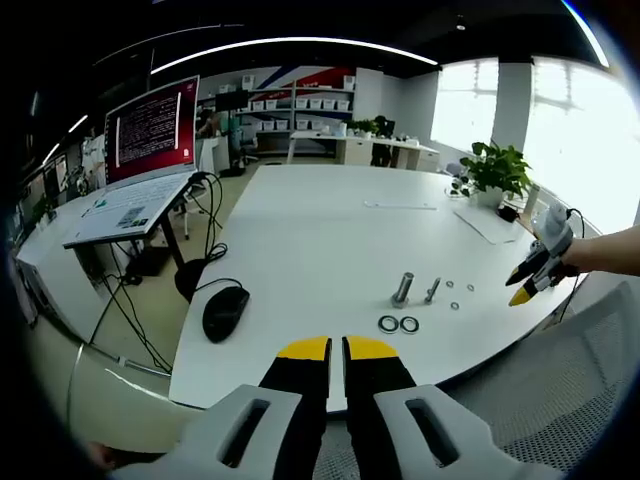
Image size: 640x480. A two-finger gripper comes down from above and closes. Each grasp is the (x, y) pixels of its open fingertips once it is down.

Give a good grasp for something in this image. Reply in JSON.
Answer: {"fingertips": [[387, 285], [420, 290]]}

